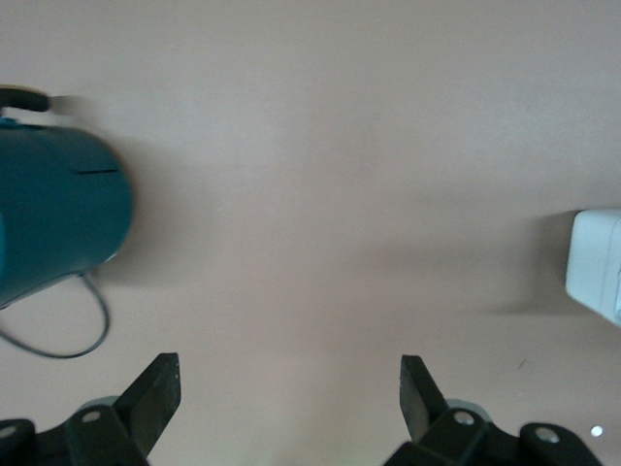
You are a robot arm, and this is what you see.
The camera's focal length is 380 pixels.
pixel (388,259) z-depth	607mm.
pixel (94,281) depth (from camera)	635mm.
pixel (307,256) depth from viewpoint	612mm.
estimated depth of pixel (523,146)	565mm.
pixel (277,16)–pixel (523,146) distance	412mm.
d(pixel (252,313), pixel (94,281))	275mm.
camera-to-pixel (252,313) distance	635mm.
